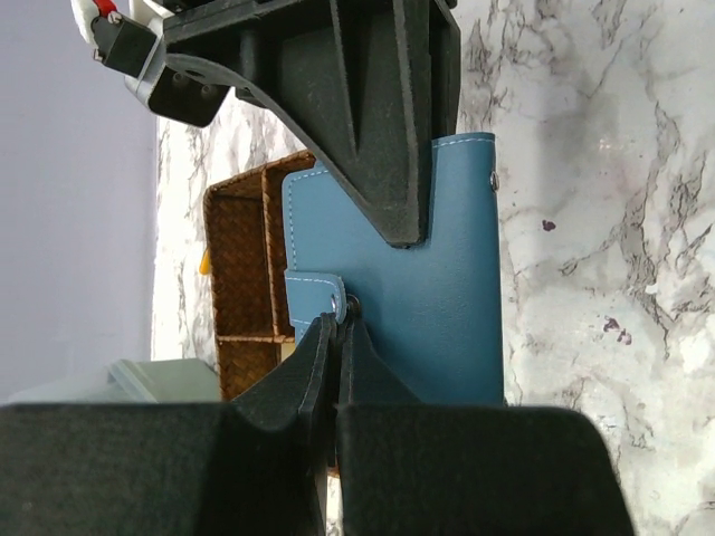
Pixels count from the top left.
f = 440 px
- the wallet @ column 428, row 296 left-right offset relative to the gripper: right by 3 centimetres
